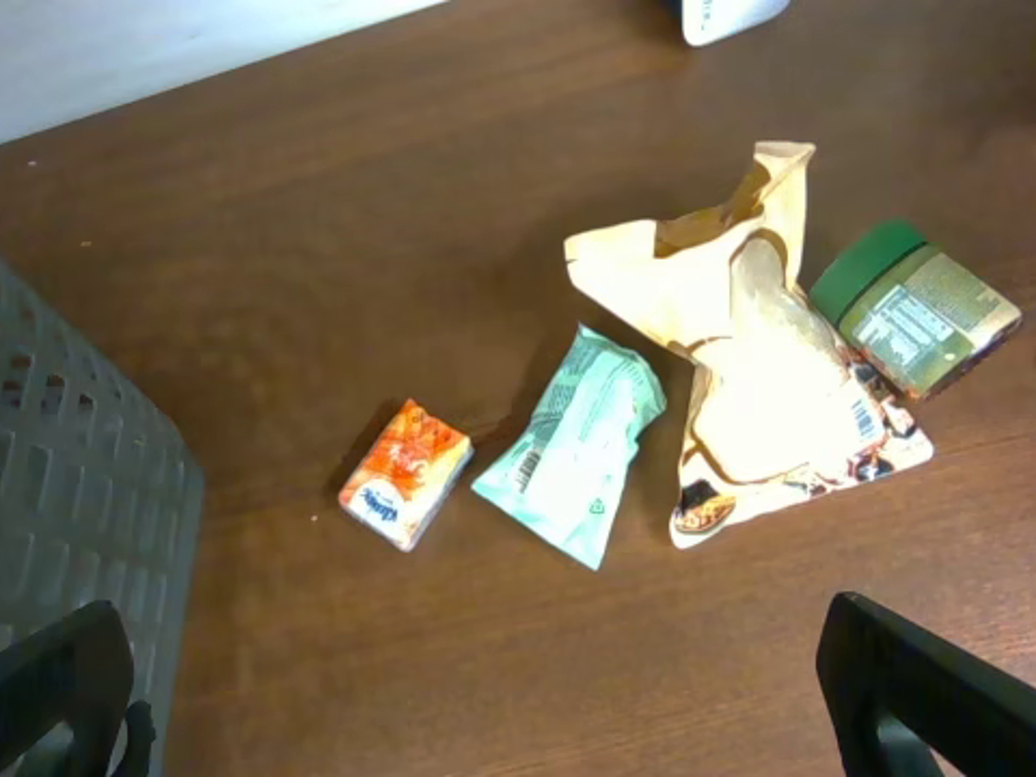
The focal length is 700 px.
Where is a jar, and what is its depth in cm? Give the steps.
Position in the image: (905, 303)
Edge pixels: (848, 248), (974, 363)
Apparent size = sqrt((974 - 848)^2 + (363 - 248)^2) = 171 px
True size: about 8.6 cm
Depth = focal length * true size / apparent size = 700 * 8.6 / 171 = 35.2 cm
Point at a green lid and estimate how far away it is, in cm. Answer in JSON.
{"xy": [892, 240], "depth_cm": 37.3}
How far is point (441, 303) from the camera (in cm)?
48.7
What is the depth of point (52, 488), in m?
0.302
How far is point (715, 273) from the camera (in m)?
0.351
